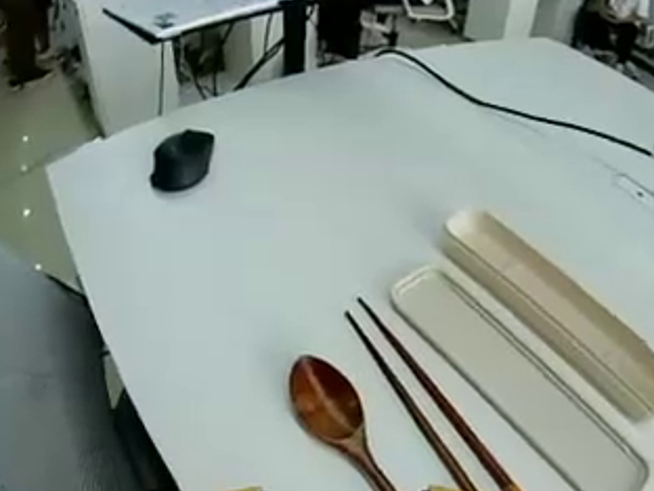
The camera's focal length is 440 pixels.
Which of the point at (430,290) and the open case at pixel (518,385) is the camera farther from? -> The point at (430,290).
